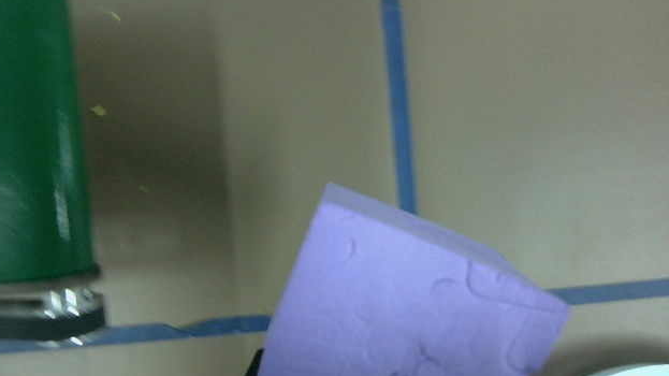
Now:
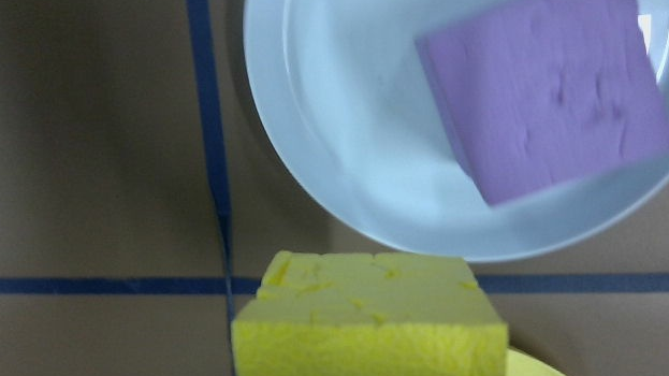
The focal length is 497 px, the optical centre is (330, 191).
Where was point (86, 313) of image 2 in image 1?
out of view
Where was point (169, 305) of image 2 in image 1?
out of view
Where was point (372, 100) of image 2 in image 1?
out of view
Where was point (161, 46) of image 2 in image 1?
out of view
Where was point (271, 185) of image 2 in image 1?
out of view
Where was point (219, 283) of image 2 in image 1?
out of view
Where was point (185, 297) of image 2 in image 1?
out of view
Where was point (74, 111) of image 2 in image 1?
out of view
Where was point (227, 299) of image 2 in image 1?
out of view
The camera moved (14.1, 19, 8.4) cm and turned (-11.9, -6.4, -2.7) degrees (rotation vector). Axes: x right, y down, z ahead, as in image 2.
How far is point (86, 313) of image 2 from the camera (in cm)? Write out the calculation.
Same point in image 1: out of view, so can't triangulate
Depth ≈ 26.6 cm
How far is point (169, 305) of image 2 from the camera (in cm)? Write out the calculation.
Same point in image 1: out of view, so can't triangulate
Depth ≈ 25.9 cm
